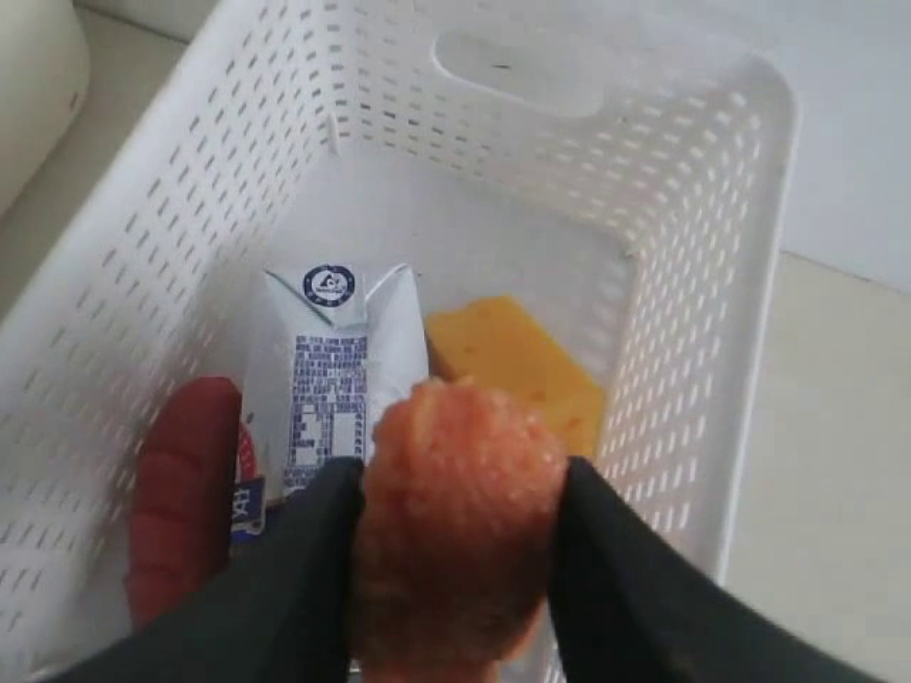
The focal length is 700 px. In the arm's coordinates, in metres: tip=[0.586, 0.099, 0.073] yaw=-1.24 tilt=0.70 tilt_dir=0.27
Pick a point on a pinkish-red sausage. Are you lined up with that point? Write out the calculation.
Pinkish-red sausage: pixel (456, 485)
Going straight down, the gripper lands at: (461, 511)
Error right in the picture ~ -0.003 m
Error up in the picture ~ 0.001 m
Picture right, in the arm's axes = (cos(yaw), sin(yaw)) = (cos(-1.24), sin(-1.24)) = (0.325, -0.946)
Picture up, in the arm's axes = (-sin(yaw), cos(yaw)) = (0.946, 0.325)
Move = error right * picture right + error up * picture up = -0.003 * (0.325, -0.946) + 0.001 * (0.946, 0.325) = (0.000, 0.003) m
New position = tip + move = (0.586, 0.099) + (0.000, 0.003) = (0.586, 0.102) m
Length of the move = sqrt(0.000**2 + 0.003**2) = 0.003 m
Lined up (within 0.02 m)? 0.003 < 0.02, so yes
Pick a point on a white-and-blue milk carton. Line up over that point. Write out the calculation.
White-and-blue milk carton: pixel (329, 370)
Going straight down, the gripper lands at: (461, 511)
Error right in the picture ~ -0.030 m
Error up in the picture ~ 0.037 m
Picture right, in the arm's axes = (cos(yaw), sin(yaw)) = (cos(-1.24), sin(-1.24)) = (0.325, -0.946)
Picture up, in the arm's axes = (-sin(yaw), cos(yaw)) = (0.946, 0.325)
Move = error right * picture right + error up * picture up = -0.030 * (0.325, -0.946) + 0.037 * (0.946, 0.325) = (0.025, 0.040) m
New position = tip + move = (0.586, 0.099) + (0.025, 0.040) = (0.611, 0.139) m
Length of the move = sqrt(0.025**2 + 0.040**2) = 0.047 m
Lined up before the move (within 0.02 m)? 0.047 >= 0.02, so no
